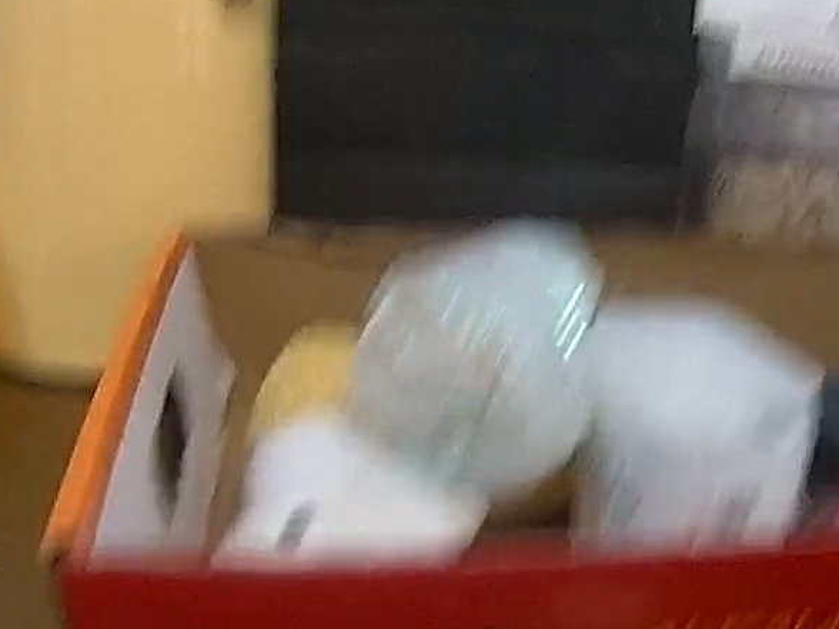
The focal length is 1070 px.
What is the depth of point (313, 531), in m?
0.253
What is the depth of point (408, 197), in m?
0.570
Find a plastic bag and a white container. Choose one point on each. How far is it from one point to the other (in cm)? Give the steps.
Plastic bag: at (485, 362), depth ≈ 25.3 cm
White container: at (701, 422), depth ≈ 25.0 cm
Gap in the image plane ≈ 5.3 cm
Depth gap = 25.3 − 25.0 = 0.3 cm
Straight-line distance = √(gap in the image plane² + depth gap²) = √(5.3² + 0.3²) = 5.3 cm
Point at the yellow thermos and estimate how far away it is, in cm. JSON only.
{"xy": [121, 80], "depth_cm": 38.5}
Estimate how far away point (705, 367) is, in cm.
26.6
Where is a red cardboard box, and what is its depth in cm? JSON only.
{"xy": [671, 619], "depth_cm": 21.8}
